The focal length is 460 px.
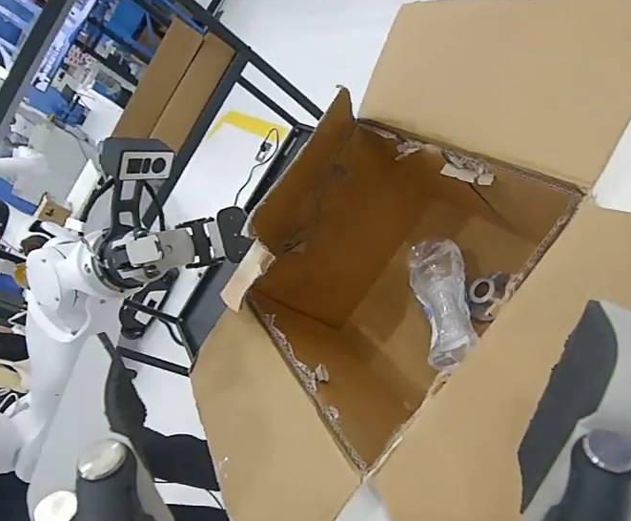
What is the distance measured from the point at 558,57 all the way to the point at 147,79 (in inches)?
36.86

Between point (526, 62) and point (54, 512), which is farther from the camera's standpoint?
point (526, 62)

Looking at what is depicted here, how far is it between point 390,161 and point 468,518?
397mm

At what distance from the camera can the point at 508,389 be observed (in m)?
0.247

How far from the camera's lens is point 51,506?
0.078m

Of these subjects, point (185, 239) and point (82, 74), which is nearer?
point (185, 239)

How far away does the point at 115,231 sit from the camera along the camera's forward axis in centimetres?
50.4

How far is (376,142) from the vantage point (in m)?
0.524

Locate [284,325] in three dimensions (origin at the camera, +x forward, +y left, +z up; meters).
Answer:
(0.495, 0.035, -0.075)

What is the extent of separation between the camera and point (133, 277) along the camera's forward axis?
19.60 inches

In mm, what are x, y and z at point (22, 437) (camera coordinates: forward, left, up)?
(611, 378, -231)

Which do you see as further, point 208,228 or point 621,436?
point 208,228

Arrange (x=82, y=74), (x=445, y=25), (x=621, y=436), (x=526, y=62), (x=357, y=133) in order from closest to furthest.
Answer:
(x=621, y=436) < (x=526, y=62) < (x=445, y=25) < (x=357, y=133) < (x=82, y=74)

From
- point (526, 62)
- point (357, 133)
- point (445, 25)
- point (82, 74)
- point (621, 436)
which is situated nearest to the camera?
point (621, 436)

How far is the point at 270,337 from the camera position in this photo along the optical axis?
1.518ft

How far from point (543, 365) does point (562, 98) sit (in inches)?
7.07

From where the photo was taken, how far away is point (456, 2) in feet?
1.359

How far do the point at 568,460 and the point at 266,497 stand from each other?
33.9cm

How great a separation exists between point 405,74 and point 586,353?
41.8 cm

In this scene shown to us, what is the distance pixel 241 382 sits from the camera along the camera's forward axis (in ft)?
1.498

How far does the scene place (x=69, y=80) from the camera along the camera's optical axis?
3.924 meters

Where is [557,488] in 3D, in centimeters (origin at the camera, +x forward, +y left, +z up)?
(6.7, -3.8, -3.6)

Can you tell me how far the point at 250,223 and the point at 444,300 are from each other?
216mm
